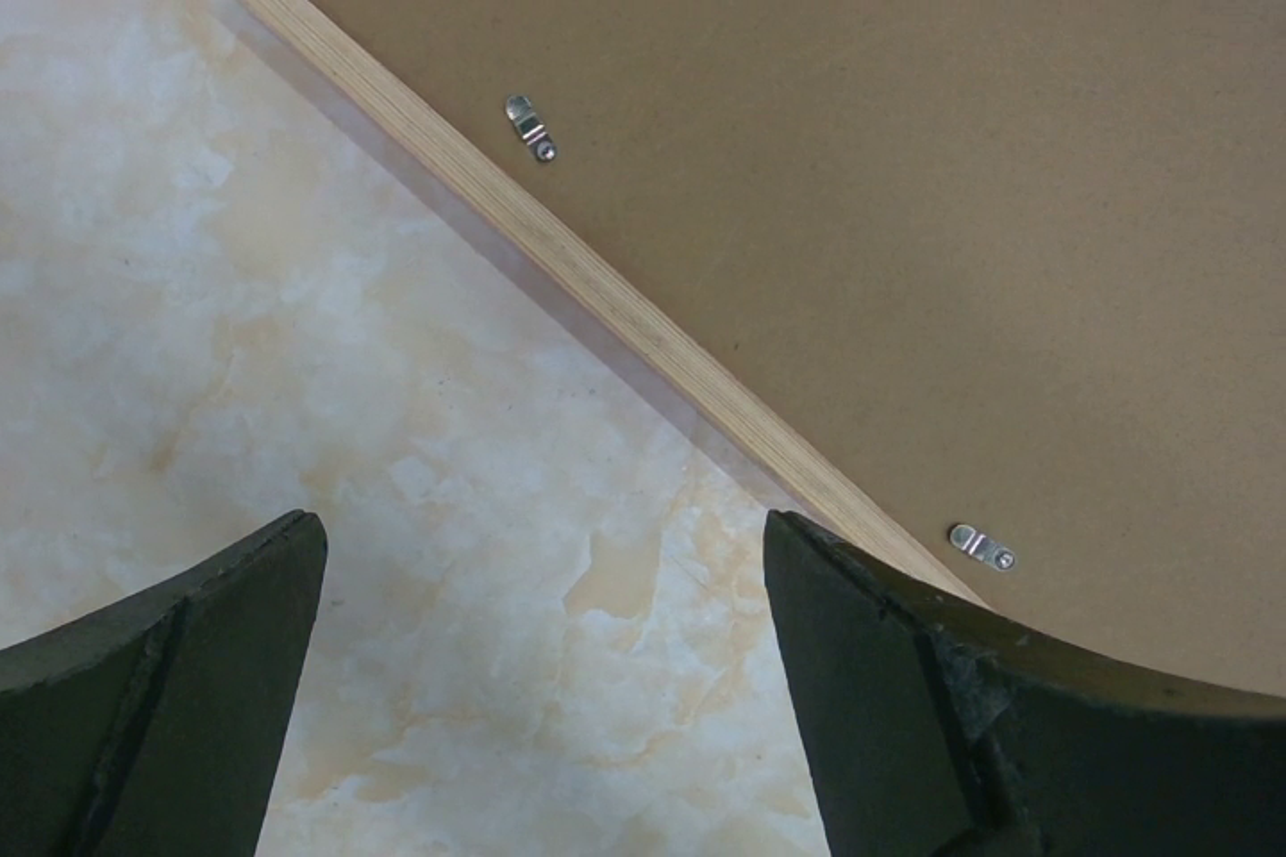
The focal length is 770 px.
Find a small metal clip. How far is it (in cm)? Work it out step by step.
Location: (520, 111)
Edge pixels: (512, 97), (548, 161)
Apparent size = √((548 − 512)² + (161 − 97)²) = 73 px
True size ≈ 2.5 cm
Distance = focal length × true size / apparent size = 770 × 2.5 / 73 = 26.4 cm
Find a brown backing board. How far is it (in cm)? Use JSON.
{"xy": [936, 200], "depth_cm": 25.2}
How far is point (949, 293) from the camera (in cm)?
25.4
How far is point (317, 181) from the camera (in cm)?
26.8
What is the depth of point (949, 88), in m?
0.25
